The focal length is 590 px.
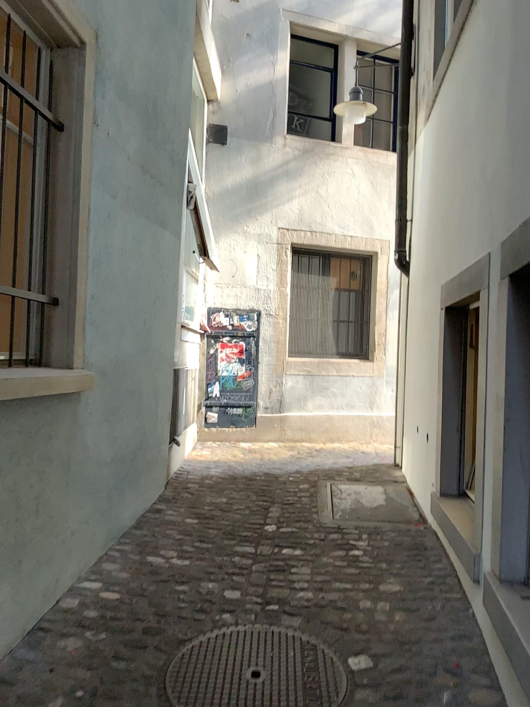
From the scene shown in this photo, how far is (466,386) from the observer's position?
3.33m

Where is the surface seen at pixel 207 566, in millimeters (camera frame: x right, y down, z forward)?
(-317, 1152, 3168)

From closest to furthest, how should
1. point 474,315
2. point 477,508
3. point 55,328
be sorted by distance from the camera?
1. point 477,508
2. point 55,328
3. point 474,315

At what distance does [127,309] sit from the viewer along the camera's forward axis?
345 centimetres

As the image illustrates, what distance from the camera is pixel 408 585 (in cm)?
295

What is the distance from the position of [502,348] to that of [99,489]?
2138mm

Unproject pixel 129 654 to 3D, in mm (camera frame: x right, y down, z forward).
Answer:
(-537, 1192, 2322)

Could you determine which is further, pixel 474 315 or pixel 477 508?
pixel 474 315

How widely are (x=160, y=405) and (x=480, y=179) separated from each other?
8.66 feet

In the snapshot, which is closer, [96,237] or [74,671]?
[74,671]

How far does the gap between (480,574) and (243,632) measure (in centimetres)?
102

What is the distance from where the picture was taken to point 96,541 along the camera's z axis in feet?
10.3

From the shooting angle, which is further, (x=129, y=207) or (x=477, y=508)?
(x=129, y=207)

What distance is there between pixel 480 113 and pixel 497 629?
221 cm

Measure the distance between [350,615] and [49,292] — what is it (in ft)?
6.56

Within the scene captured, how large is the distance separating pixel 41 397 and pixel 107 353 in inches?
27.2

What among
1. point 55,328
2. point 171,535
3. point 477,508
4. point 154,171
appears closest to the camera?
point 477,508

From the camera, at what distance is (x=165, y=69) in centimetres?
423

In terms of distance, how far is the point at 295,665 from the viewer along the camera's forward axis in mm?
2312

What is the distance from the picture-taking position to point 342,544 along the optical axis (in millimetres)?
3529

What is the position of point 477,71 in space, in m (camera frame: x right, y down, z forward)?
(1.04, -1.38, 2.90)

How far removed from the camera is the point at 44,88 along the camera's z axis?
8.89 feet

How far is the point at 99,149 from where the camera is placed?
116 inches
